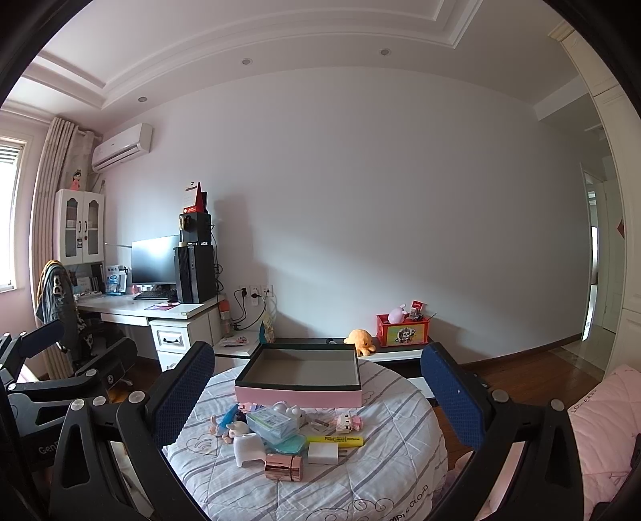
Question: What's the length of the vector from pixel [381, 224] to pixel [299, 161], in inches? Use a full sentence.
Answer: From pixel [381, 224] to pixel [299, 161] it is 29 in.

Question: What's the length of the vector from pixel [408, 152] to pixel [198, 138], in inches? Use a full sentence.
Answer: From pixel [408, 152] to pixel [198, 138] it is 66 in.

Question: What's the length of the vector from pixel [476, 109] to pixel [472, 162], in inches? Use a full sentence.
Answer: From pixel [476, 109] to pixel [472, 162] it is 24 in.

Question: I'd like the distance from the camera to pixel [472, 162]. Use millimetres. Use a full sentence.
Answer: The range from the camera to pixel [472, 162] is 1560 mm.

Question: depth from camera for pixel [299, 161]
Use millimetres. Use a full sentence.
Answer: Pixel [299, 161] appears at a camera distance of 1645 mm.

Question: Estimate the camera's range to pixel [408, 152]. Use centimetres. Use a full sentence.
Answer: The range from the camera to pixel [408, 152] is 159 cm.

